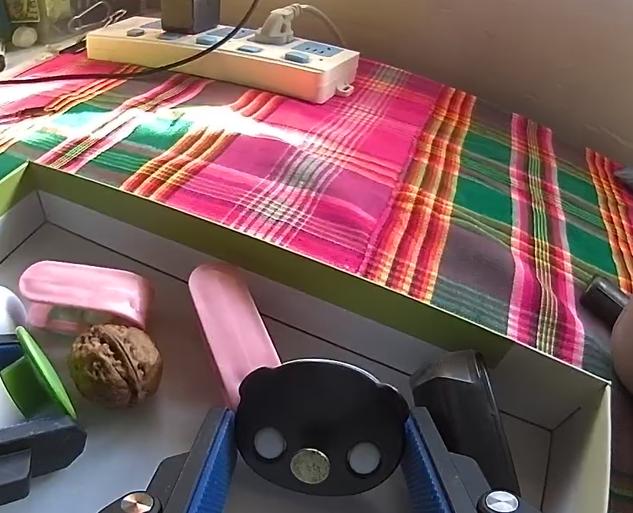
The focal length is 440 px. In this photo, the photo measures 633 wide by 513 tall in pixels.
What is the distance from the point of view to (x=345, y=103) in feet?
1.037

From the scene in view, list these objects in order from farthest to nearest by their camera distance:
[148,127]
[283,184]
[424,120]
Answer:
[424,120]
[148,127]
[283,184]

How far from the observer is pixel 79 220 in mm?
169

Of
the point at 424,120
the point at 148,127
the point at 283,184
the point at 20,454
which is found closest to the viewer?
the point at 20,454

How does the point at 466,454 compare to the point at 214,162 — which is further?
the point at 214,162

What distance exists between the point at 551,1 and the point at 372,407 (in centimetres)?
44.0

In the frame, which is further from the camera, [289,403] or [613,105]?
[613,105]

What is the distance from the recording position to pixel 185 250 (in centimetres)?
15.3

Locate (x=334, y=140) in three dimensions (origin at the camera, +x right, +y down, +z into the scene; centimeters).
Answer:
(1.1, -7.2, 26.6)

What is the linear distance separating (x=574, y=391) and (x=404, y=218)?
12.2cm

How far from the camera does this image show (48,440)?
0.094 metres

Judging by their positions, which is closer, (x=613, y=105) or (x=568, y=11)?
(x=568, y=11)

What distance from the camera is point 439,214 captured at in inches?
8.80

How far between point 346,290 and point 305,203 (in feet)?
0.291

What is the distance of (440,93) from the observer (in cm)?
36.6

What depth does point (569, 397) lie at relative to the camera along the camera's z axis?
12.2 centimetres

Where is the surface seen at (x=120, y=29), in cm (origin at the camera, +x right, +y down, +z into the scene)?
(-18.7, -22.7, 35.8)

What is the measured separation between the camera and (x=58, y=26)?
0.412m

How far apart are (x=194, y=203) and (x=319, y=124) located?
4.55 inches

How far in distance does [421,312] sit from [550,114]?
39.4 centimetres

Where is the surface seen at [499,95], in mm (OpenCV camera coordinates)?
(195, -177, 424)

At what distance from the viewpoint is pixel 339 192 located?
22.2cm

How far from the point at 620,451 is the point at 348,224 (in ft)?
0.523
